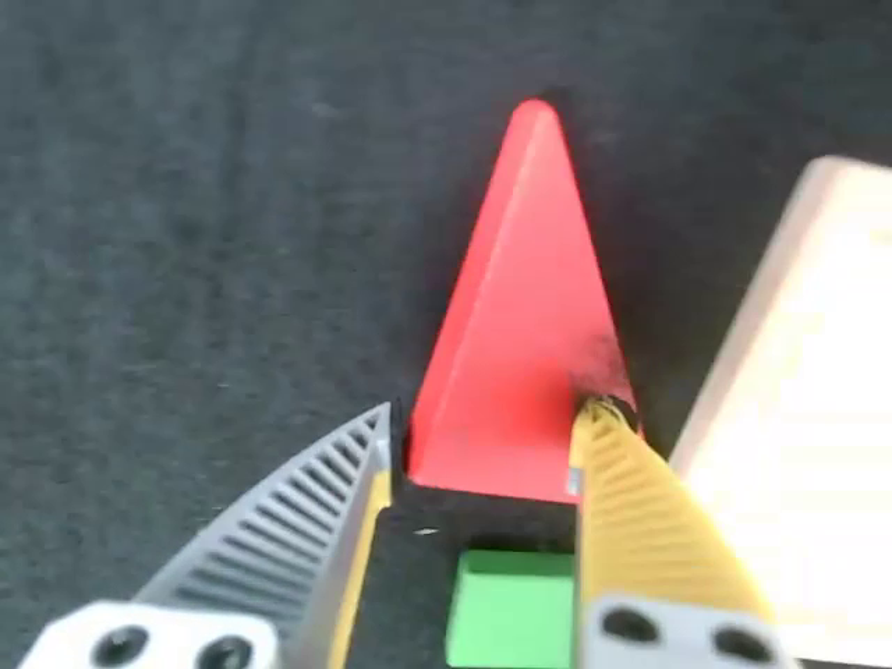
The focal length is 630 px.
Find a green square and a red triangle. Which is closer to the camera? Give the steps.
Green square: at (512, 600), depth ≈ 14.5 cm
Red triangle: at (527, 335), depth ≈ 11.7 cm
Depths: 11.7 < 14.5
Answer: red triangle
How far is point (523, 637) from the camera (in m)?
0.15
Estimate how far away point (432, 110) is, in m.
0.10
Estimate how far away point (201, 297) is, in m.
0.12
